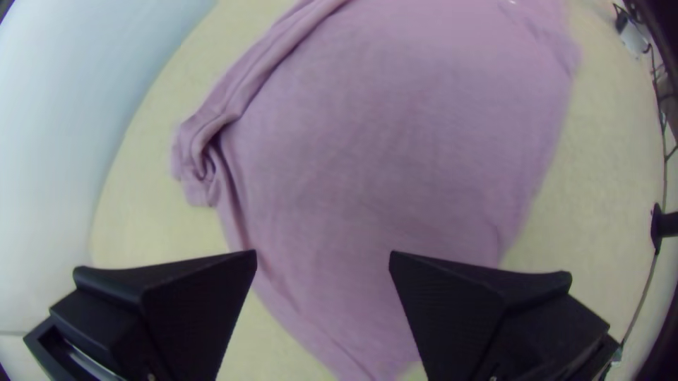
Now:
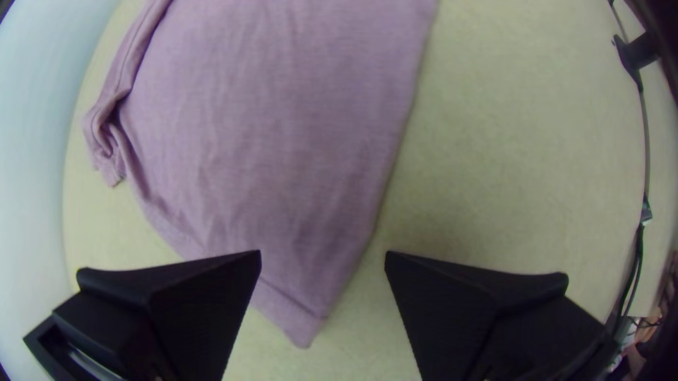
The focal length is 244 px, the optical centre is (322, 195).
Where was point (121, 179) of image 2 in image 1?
[207, 204]
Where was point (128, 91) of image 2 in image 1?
[237, 118]
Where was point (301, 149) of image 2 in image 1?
hidden
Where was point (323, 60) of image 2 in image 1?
[451, 203]
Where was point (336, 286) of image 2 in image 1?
[396, 367]
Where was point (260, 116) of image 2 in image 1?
[387, 230]
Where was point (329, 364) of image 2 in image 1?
out of view
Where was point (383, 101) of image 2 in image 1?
[480, 255]
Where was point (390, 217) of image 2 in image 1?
hidden
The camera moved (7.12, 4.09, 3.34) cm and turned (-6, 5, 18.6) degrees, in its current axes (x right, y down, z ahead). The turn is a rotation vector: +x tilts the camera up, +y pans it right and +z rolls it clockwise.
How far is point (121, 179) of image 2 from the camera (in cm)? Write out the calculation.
Match in image 1: (207, 204)
Lens distortion: too large to triangulate
Depth ≈ 17.9 cm
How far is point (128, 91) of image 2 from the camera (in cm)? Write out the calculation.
Match in image 1: (237, 118)
Lens distortion: too large to triangulate
Depth ≈ 17.4 cm
